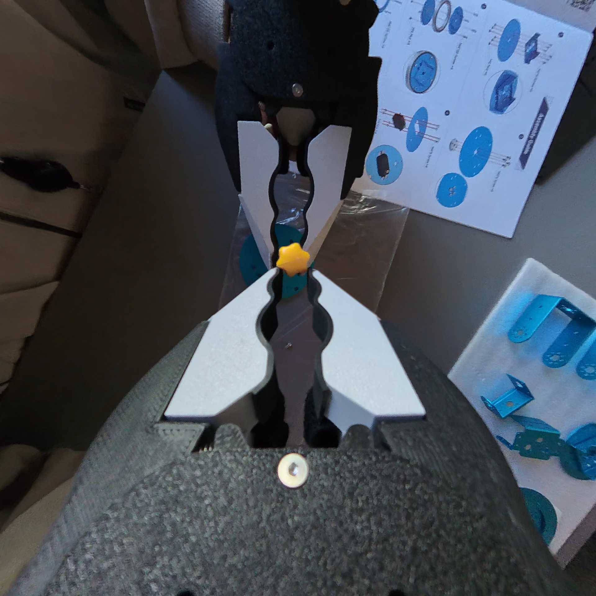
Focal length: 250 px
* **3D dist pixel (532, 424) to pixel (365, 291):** 0.252 m
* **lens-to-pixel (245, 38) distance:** 0.128 m
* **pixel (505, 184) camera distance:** 0.274 m
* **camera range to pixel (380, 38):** 0.247 m
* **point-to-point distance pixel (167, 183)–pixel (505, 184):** 0.364 m
